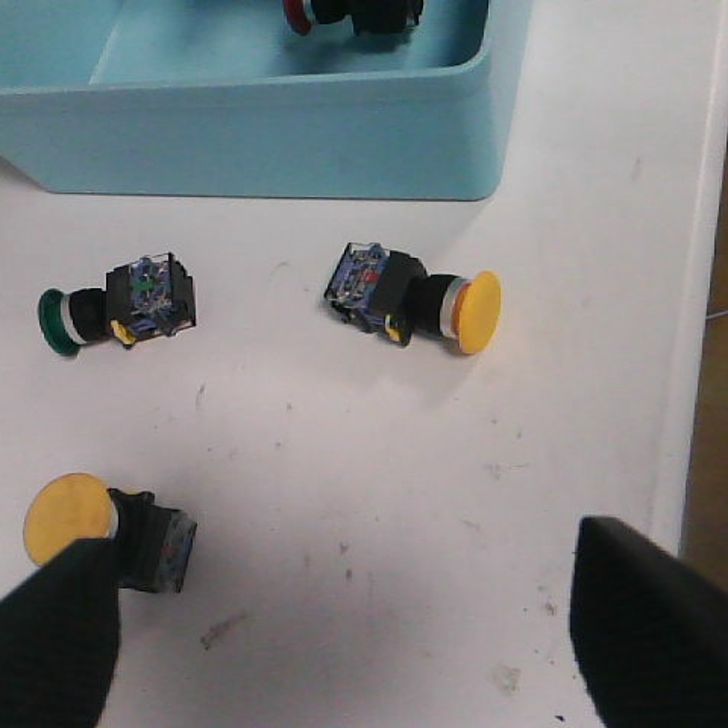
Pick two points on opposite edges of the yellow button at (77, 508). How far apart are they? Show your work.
Actual span ≈ 3.7 cm
Edges: (24, 533), (108, 495)
Span in the image = √((108 - 24)² + (533 - 495)²) = 92 px
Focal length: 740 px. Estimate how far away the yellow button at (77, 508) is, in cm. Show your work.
Distance = focal length · actual span / span in the image = 740 · 3.7 / 92 = 29.8 cm
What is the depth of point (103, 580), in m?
0.096
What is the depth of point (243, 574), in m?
0.347
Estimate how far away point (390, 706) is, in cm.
30.8
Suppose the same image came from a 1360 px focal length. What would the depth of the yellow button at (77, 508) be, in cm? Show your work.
Distance = focal length · actual span / span in the image = 1360 · 3.7 / 92 = 54.7 cm
